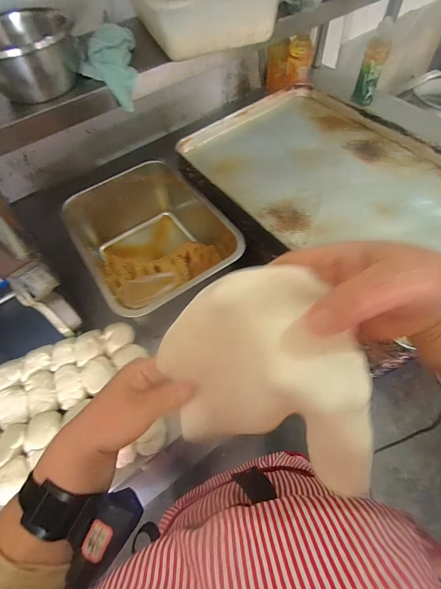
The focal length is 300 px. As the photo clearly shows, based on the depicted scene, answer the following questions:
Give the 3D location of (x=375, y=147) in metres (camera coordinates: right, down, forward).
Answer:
(0.322, -0.306, 0.618)

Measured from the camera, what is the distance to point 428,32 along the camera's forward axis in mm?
1444

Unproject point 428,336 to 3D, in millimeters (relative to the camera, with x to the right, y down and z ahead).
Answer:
(137, 28, 196)

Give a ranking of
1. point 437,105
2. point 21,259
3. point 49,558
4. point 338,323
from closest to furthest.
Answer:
point 338,323, point 49,558, point 21,259, point 437,105

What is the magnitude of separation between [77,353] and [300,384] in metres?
0.492

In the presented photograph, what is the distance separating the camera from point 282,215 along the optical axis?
54.9 centimetres

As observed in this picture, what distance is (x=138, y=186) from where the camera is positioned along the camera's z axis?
0.690m

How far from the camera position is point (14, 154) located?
2.568ft

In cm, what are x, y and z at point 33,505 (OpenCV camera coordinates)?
(-15.4, 17.4, 24.5)

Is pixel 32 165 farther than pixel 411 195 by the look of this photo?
Yes

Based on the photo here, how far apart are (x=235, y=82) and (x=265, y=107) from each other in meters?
0.448

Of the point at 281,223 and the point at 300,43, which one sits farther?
the point at 300,43

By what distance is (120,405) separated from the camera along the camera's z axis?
260 mm

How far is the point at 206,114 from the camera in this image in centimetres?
104.4

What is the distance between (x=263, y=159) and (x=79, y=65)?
1.325 feet

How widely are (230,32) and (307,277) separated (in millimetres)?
625

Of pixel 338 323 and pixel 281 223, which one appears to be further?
pixel 281 223

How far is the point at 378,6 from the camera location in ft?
3.598

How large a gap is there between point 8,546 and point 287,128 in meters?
0.790

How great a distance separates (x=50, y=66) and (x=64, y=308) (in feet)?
1.424

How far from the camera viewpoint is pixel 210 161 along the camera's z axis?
645 mm

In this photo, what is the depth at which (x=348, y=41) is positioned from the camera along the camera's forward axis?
118.9 centimetres

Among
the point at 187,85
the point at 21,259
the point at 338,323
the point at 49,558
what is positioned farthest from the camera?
the point at 187,85
